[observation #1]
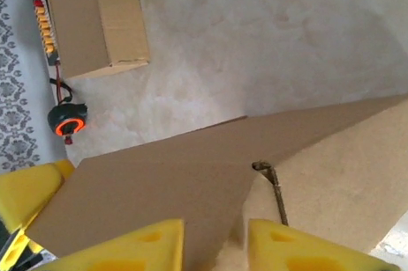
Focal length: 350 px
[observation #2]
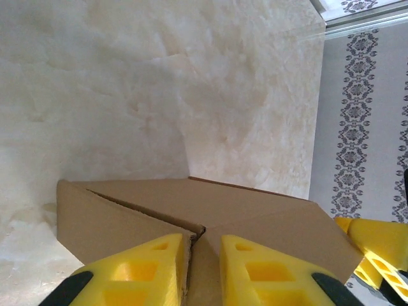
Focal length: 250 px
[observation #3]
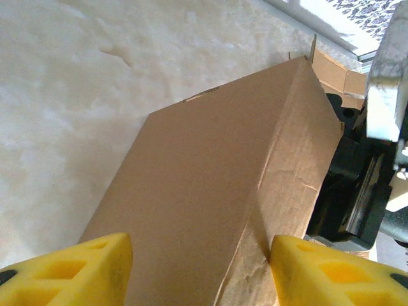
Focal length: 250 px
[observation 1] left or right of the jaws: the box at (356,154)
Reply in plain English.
The box at (356,154) is positioned to the gripper's right.

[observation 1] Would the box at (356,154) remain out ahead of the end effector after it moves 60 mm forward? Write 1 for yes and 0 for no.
0

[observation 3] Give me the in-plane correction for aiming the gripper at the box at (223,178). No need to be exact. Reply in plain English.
To center the box at (223,178) on the tool axis, the gripper moves 9 mm to the right and 18 mm up.

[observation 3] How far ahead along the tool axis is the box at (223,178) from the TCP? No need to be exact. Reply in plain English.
Only counting the approach direction, the box at (223,178) is forward of the fingertip plane by 19 mm.

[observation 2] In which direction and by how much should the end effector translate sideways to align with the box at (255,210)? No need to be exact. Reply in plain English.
With respect to the gripper tips, the lateral displacement of the box at (255,210) is 33 mm to the right.

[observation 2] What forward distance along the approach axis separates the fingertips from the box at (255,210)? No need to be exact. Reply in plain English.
For the fingertips to be even with the box at (255,210), the arm must advance 55 mm.

